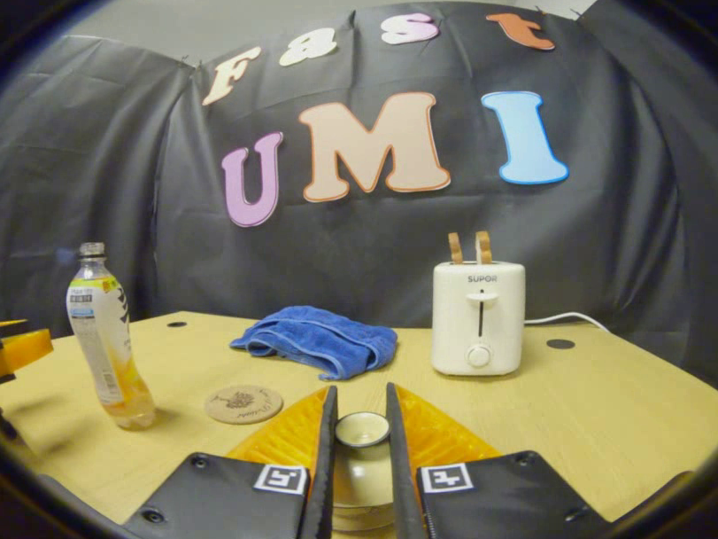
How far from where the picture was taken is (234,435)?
0.22 m

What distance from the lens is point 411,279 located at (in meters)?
0.68

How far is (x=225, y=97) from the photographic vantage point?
2.677 ft

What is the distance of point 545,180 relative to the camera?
1.746ft

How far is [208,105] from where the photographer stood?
33.38 inches

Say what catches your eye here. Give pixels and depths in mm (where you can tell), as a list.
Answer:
- bottle (104, 339)
- white toaster (478, 316): 354 mm
- wooden table (595, 410)
- blue towel (316, 339): 435 mm
- coaster (243, 404): 282 mm
- cream teacup lid (362, 430): 108 mm

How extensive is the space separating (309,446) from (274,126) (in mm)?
909

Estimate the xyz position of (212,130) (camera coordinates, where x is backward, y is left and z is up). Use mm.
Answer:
(-835, 547, 583)

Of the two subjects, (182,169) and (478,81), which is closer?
(478,81)

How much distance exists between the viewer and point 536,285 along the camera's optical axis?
0.55 m

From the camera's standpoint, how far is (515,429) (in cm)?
21.4

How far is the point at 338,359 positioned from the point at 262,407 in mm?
144

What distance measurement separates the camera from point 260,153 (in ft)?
2.48

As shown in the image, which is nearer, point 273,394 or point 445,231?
point 273,394

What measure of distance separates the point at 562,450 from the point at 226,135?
3.832ft

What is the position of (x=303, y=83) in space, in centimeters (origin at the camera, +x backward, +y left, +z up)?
(-71.1, 18.1, 66.9)

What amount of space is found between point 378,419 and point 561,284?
0.61 m
